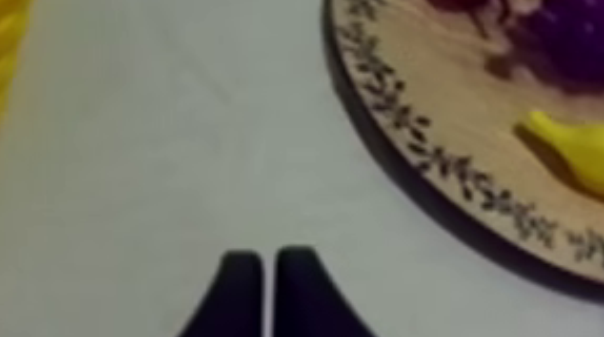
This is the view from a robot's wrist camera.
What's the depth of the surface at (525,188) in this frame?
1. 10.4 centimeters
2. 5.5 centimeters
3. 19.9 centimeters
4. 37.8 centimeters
4. 37.8 centimeters
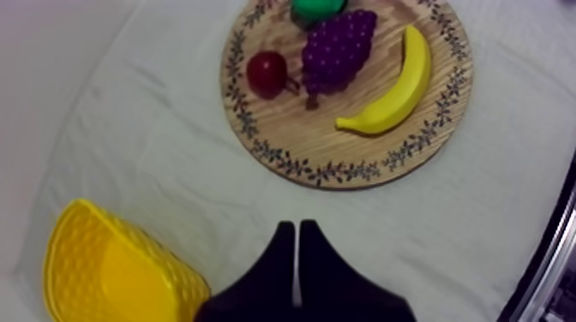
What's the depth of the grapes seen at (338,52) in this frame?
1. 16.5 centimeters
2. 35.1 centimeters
2. 35.1 centimeters
